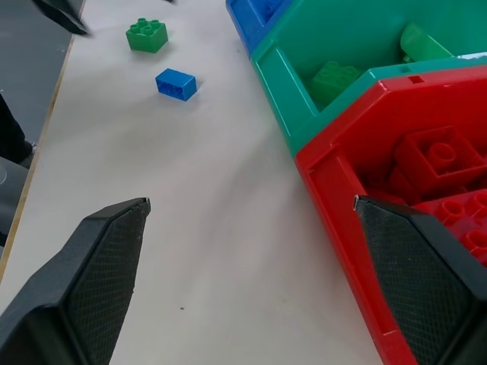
The z-distance from the camera to the green block is 308 mm.
A gripper closing on the green block needs an opening of about 43 mm.
